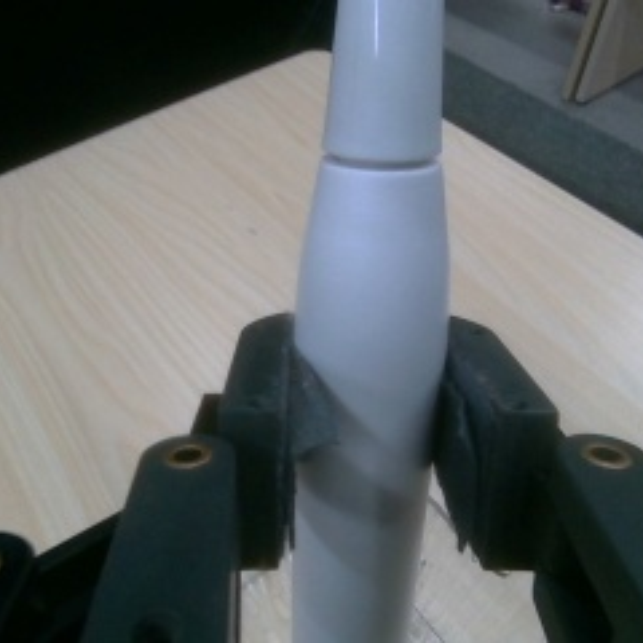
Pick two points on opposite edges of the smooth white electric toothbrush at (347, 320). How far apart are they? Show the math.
True span ~ 2.3 cm
Opposite edges: (295, 320), (445, 322)
Span in pixels = sqrt((445 - 295)**2 + (322 - 320)**2) = 150 px
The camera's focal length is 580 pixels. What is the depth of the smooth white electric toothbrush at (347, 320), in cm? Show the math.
Depth = focal length * true span / span in pixels = 580 * 2.3 / 150 = 8.9 cm
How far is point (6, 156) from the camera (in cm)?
57.3
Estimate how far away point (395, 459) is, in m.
0.091
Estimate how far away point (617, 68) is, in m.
1.459
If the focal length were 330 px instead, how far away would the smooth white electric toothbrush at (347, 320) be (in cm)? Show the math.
Depth = focal length * true span / span in pixels = 330 * 2.3 / 150 = 5.1 cm
